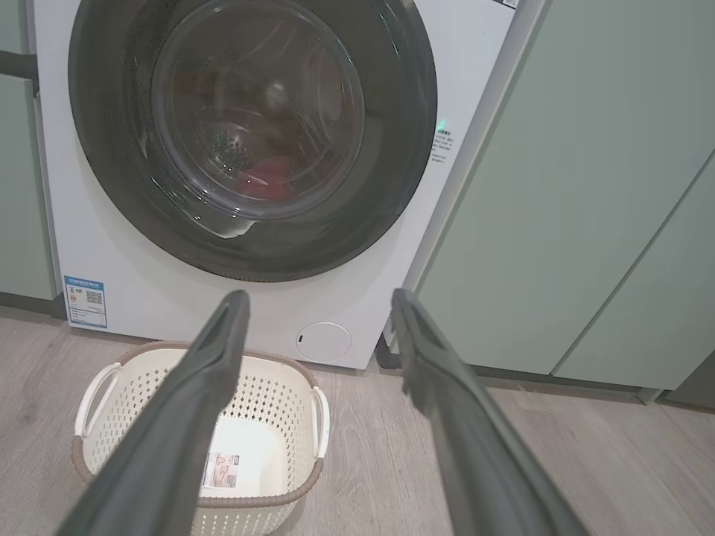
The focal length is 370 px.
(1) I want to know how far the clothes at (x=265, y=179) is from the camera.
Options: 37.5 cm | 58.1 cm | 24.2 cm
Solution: 58.1 cm
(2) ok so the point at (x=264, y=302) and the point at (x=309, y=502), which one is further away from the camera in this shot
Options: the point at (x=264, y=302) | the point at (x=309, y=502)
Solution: the point at (x=264, y=302)
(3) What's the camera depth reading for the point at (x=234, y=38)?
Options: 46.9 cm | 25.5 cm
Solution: 46.9 cm
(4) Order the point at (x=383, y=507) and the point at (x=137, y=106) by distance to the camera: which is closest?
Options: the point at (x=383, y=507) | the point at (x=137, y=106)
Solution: the point at (x=137, y=106)
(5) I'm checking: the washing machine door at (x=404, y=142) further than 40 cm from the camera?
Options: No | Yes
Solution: Yes
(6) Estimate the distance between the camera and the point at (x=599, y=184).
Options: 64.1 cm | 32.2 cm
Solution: 64.1 cm
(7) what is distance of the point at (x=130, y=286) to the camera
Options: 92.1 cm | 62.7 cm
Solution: 62.7 cm
